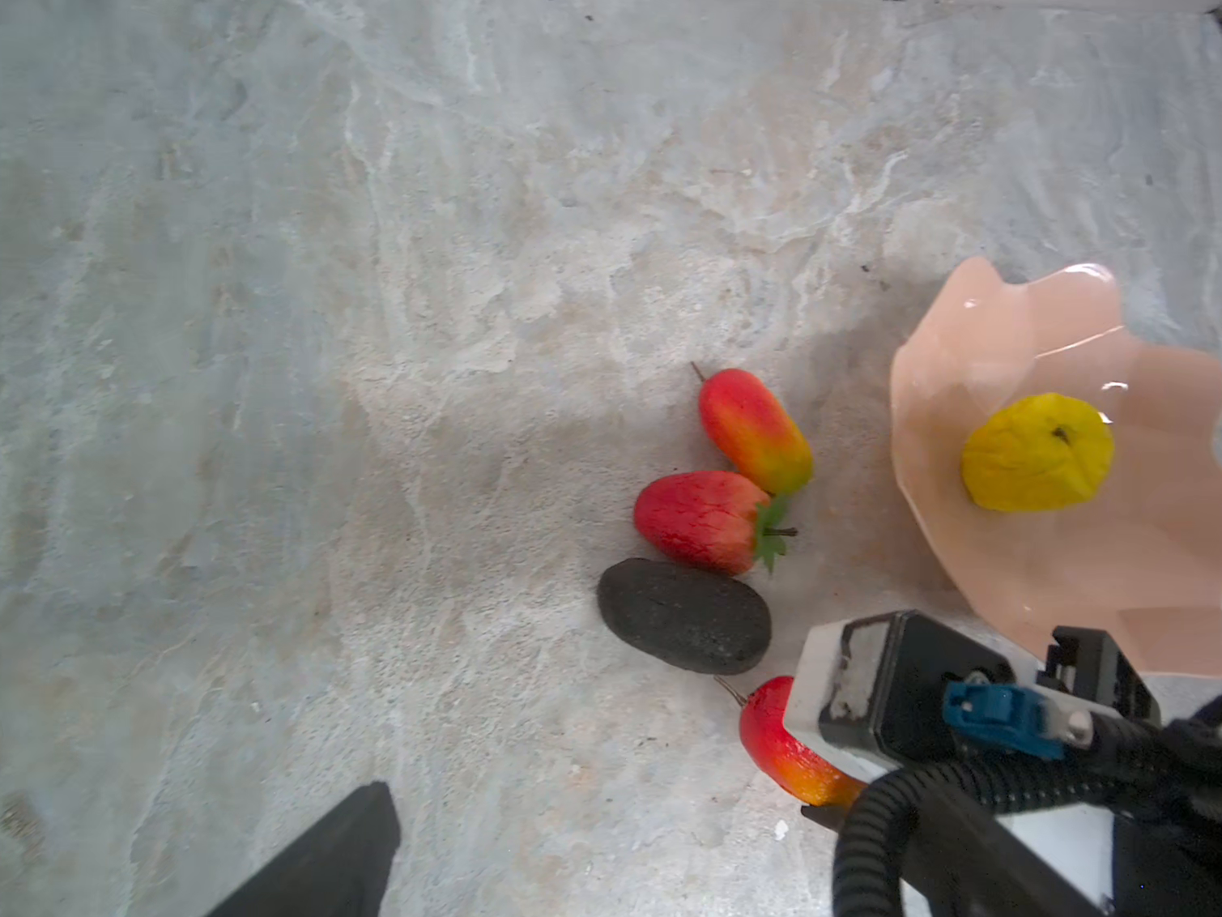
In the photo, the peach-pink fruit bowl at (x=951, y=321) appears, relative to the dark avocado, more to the right.
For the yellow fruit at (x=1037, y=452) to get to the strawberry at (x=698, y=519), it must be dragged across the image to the left.
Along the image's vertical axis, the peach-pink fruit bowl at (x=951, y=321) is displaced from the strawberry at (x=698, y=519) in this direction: up.
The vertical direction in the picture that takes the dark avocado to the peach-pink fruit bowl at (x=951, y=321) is up.
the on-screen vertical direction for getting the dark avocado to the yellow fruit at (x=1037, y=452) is up
